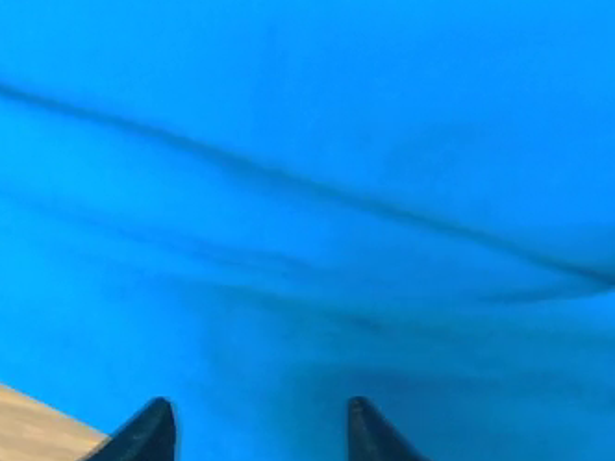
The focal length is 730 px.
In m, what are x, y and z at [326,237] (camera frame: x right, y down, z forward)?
(0.005, 0.002, 0.176)

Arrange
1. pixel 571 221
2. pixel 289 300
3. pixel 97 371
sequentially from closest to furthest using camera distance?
pixel 571 221 → pixel 289 300 → pixel 97 371

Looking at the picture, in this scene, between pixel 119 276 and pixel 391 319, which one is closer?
pixel 391 319

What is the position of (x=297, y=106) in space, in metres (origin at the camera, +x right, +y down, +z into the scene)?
(-0.002, -0.029, 0.175)

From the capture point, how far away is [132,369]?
0.200 meters

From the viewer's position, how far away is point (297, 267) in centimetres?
17.9

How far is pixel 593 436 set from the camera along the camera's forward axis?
15.8cm

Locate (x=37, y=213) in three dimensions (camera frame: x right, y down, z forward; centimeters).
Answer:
(-7.6, -0.5, 20.6)

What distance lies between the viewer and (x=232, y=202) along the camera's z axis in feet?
0.603

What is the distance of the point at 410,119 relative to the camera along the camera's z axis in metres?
0.166

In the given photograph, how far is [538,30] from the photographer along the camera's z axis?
0.506ft

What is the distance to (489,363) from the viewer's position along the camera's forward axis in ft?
0.540

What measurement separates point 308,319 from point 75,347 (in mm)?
74

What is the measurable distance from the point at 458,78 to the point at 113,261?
101mm

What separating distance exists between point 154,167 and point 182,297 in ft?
0.113

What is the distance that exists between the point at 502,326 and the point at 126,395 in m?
0.106

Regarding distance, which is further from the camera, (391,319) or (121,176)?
(121,176)

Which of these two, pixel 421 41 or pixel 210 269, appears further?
pixel 210 269

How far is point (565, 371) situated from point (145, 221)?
0.363 ft

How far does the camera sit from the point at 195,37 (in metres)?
0.182

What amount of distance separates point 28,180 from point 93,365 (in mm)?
55

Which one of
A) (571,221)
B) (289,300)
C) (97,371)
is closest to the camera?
(571,221)

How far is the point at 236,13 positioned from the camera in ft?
0.583
